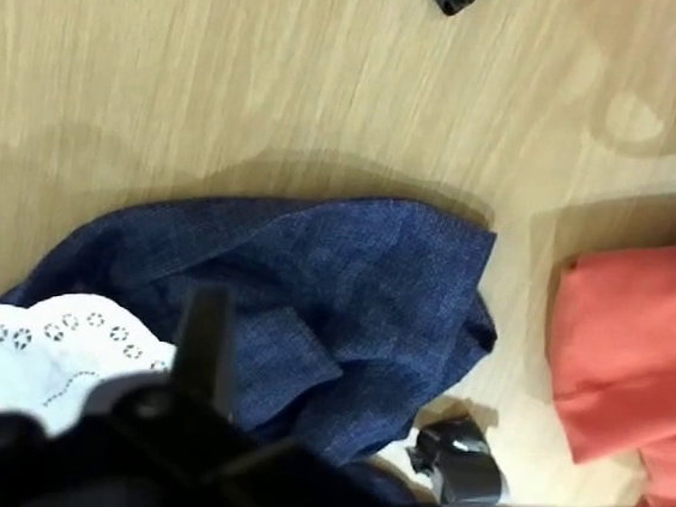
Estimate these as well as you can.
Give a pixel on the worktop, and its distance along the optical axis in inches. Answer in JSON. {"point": [67, 25], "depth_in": 21.6}
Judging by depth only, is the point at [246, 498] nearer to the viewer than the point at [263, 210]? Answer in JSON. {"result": true}
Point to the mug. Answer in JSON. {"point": null}
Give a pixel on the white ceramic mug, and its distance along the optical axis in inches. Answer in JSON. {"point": null, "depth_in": null}
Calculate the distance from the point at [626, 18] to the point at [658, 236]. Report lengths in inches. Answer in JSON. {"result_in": 6.0}
